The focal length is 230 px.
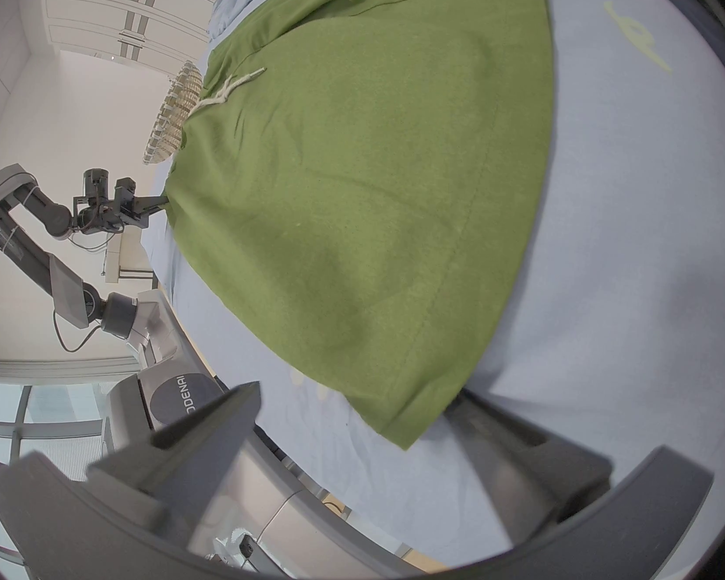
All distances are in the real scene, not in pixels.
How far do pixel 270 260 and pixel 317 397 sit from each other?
76 millimetres

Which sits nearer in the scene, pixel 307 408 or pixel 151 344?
pixel 307 408

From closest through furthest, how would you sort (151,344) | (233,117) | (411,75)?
1. (411,75)
2. (233,117)
3. (151,344)

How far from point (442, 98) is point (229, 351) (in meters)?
0.221

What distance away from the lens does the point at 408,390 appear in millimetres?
83

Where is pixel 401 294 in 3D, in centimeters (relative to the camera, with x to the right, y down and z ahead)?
(1.4, 0.2, 8.4)

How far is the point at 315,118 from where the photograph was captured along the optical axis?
0.107 m

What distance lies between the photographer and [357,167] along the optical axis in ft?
0.309

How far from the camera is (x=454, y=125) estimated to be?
0.224ft

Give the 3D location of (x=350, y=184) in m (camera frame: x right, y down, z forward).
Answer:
(-0.005, -0.048, 0.096)

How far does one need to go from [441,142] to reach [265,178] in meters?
0.112

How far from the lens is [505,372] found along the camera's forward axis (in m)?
0.069

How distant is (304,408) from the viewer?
119 mm

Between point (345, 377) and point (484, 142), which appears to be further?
point (345, 377)

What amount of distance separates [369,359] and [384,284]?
0.101 feet

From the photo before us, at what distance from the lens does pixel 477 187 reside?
0.226 feet

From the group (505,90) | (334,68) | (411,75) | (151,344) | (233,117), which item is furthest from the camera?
(151,344)

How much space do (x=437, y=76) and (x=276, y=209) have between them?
0.354ft

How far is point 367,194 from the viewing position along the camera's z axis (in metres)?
0.092

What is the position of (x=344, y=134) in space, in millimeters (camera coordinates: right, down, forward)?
(-8, -76, 97)

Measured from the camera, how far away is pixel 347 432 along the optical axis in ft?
0.332

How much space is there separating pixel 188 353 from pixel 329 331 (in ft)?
0.858

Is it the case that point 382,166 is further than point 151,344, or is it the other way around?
point 151,344
